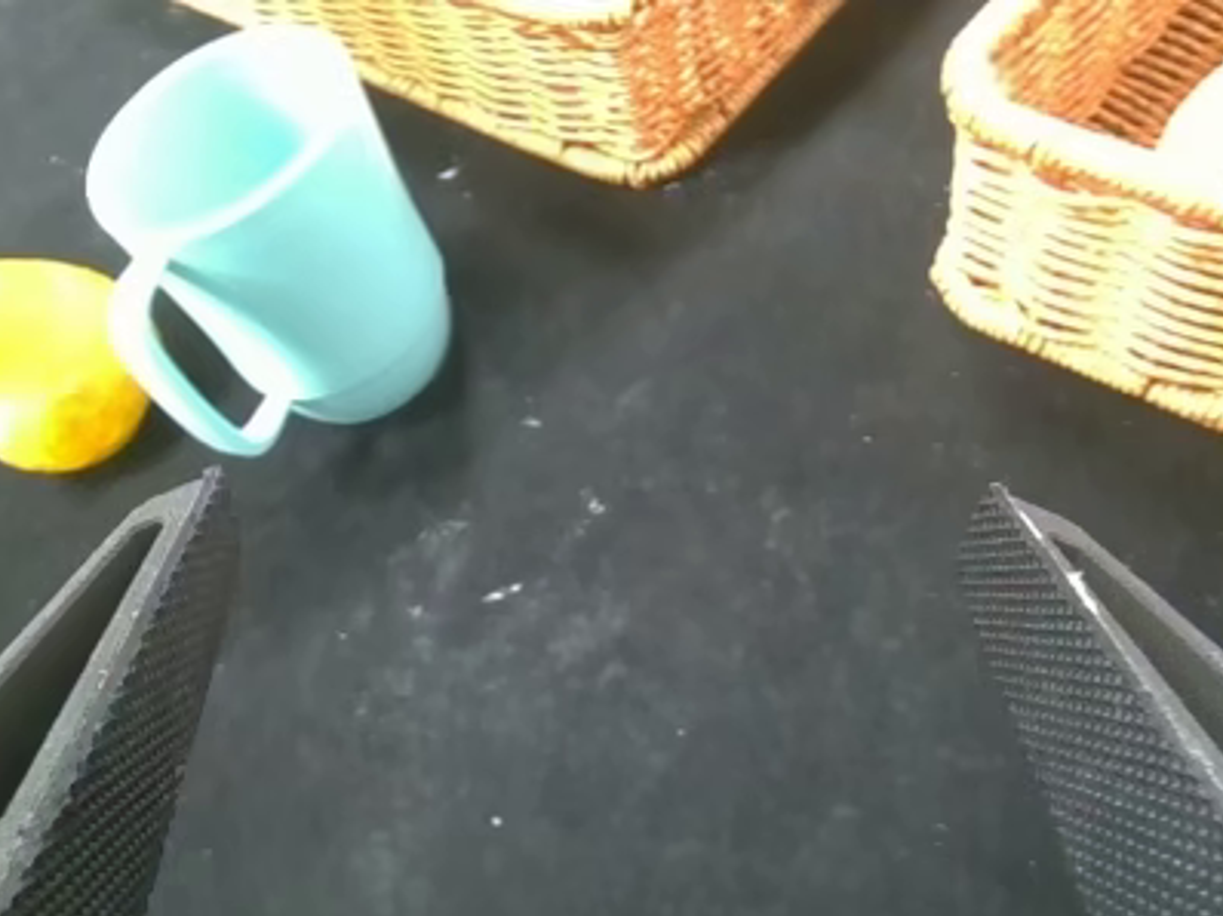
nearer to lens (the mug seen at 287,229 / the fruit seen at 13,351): the mug
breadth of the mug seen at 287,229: 9cm
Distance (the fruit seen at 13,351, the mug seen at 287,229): 12cm
